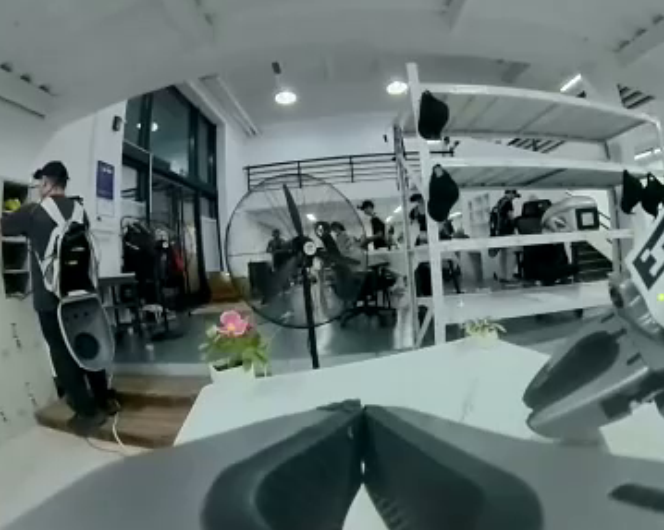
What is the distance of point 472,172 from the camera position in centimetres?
142.2

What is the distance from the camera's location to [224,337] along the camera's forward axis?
47.6 cm

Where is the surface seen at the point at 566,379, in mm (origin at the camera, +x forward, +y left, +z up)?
(186, -205, -102)

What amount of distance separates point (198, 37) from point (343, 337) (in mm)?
2727

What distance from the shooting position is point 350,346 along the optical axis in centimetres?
219.6

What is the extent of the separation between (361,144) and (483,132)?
5.829 metres

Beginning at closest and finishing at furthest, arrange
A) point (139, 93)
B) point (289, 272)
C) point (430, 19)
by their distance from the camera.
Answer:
point (289, 272) < point (430, 19) < point (139, 93)

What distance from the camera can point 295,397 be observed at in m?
0.471

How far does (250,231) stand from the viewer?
1.294 meters

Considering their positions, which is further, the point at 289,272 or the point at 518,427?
the point at 289,272

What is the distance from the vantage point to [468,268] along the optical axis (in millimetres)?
5321

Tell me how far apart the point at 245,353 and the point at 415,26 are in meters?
2.507

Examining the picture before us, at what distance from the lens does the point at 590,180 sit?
1461 mm

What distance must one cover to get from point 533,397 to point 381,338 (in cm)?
214.4

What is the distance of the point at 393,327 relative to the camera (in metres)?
2.579

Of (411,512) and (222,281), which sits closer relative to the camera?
(411,512)

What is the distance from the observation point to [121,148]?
315.3cm

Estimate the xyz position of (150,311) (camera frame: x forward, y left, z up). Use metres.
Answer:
(3.534, 2.515, -0.625)

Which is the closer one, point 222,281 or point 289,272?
point 289,272

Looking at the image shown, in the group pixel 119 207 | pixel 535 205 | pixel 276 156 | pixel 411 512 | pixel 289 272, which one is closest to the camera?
pixel 411 512

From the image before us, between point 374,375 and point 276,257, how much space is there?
921mm

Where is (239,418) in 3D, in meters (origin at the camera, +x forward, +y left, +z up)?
(0.410, 0.153, -0.246)

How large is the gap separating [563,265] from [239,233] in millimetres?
2778
